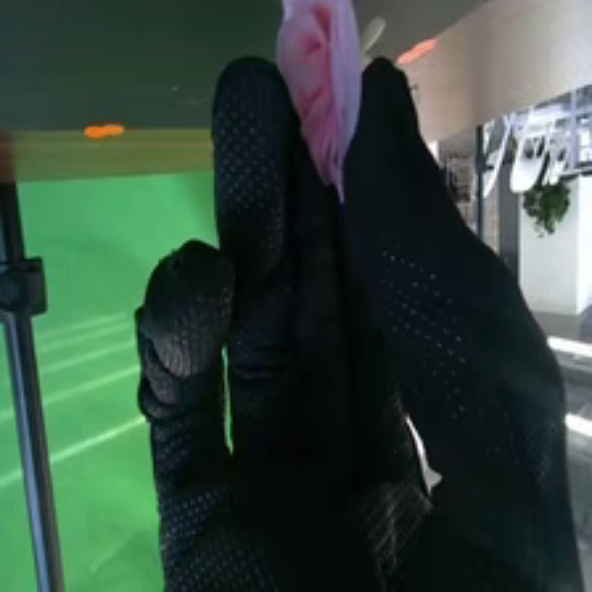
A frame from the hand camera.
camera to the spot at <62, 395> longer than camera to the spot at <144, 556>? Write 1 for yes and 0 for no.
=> 0
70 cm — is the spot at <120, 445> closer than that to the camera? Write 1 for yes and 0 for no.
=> 0
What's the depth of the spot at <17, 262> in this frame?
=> 27.0 cm
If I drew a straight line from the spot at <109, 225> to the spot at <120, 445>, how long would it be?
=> 42.8 cm
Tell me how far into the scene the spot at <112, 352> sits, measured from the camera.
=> 101.1 cm
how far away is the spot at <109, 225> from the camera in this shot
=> 99.3 cm
